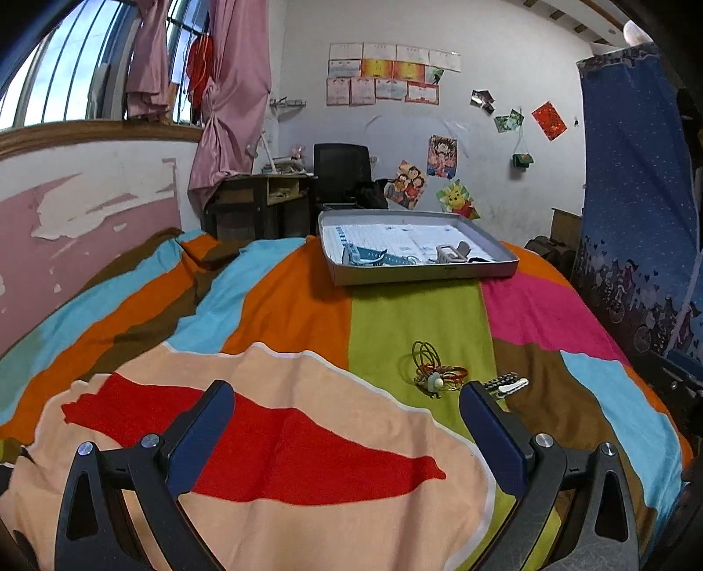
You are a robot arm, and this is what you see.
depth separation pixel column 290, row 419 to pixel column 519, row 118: 53.9 inches.
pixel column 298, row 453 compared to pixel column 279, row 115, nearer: Pixel column 298, row 453.
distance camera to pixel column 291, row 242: 30.9 inches.
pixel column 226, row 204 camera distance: 44.7 inches.
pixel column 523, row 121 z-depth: 63.1 inches.
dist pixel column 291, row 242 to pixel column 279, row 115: 74.1 inches.
